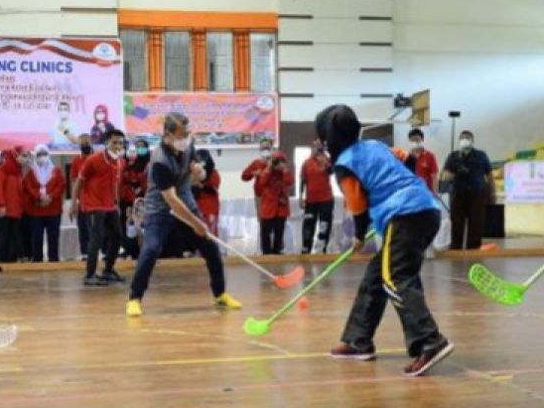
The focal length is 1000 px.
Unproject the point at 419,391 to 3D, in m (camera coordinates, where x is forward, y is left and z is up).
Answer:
(4.54, -0.67, -0.85)

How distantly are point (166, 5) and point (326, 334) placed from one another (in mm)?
16298

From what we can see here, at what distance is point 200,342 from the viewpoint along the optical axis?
20.8 feet

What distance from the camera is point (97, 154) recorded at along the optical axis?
1103 centimetres

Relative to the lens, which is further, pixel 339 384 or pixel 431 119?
pixel 431 119

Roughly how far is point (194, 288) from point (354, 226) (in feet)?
18.0

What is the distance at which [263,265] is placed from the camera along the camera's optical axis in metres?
14.8

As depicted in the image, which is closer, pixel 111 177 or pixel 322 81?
pixel 111 177

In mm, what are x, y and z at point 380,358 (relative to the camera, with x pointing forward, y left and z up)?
(5563, -606, -863)

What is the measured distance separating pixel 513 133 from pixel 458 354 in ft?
62.6

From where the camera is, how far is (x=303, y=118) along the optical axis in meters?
22.3

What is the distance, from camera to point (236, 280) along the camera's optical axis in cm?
1162

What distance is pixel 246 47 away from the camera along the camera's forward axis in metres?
22.1

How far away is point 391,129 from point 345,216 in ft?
20.1

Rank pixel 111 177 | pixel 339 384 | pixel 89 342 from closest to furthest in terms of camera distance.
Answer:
pixel 339 384, pixel 89 342, pixel 111 177

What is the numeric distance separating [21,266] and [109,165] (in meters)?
3.90

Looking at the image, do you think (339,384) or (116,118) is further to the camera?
(116,118)

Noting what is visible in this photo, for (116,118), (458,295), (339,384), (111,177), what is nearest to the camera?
(339,384)

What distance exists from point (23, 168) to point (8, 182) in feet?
0.97

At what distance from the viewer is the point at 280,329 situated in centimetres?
691

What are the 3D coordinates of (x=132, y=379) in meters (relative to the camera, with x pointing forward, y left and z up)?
(5.02, 0.70, -0.88)

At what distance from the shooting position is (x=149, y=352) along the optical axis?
19.5 feet

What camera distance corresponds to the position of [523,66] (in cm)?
2392
